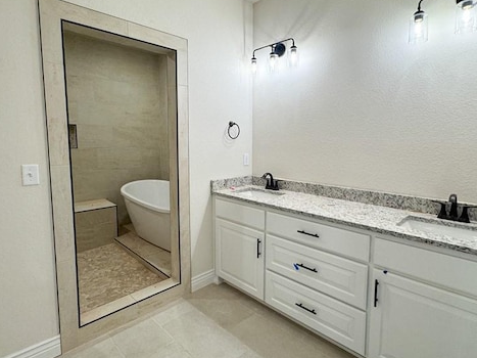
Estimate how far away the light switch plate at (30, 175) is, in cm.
158.5
